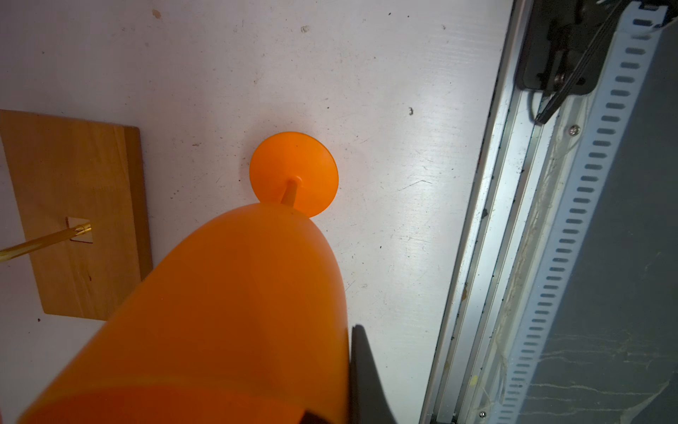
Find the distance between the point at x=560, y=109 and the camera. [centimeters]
The depth is 23 cm.
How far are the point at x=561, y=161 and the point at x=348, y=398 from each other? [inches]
About 12 in, straight-line.
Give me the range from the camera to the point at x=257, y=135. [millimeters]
About 242 mm from the camera.
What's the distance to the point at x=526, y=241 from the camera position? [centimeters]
I'd say 26 cm.
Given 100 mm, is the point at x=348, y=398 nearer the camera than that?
Yes
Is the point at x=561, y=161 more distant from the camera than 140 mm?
Yes
